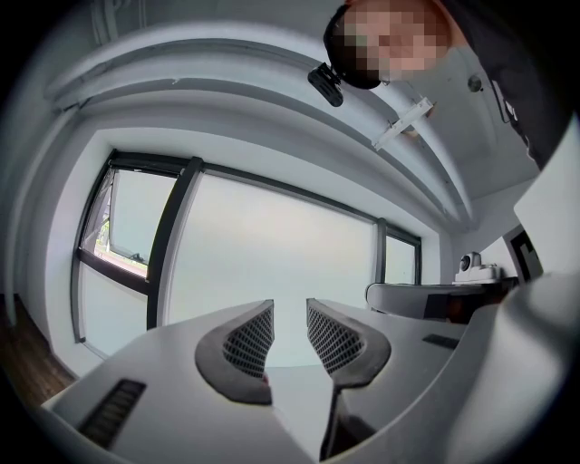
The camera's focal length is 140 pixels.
Input: which is deeper the spot at (273,134) or the spot at (232,236)
(A) the spot at (273,134) (B) the spot at (232,236)
Output: (B) the spot at (232,236)
Input: Which one is more distant from the lens: the spot at (414,239) or the spot at (395,134)?
(A) the spot at (414,239) (B) the spot at (395,134)
Output: (A) the spot at (414,239)
Input: Checking: how far is the spot at (221,176) from my camera right now?
(A) 56.7 cm (B) 85.6 cm (C) 37.6 cm (D) 129.3 cm
Output: (B) 85.6 cm
Input: Checking: how far is the spot at (226,120) from my camera right now?
(A) 58.8 cm (B) 30.9 cm
Output: (A) 58.8 cm
